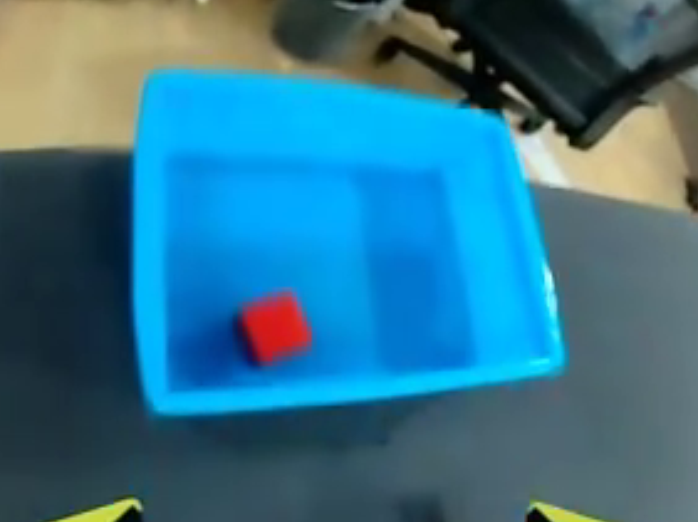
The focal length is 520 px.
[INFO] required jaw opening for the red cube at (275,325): 3.3 cm
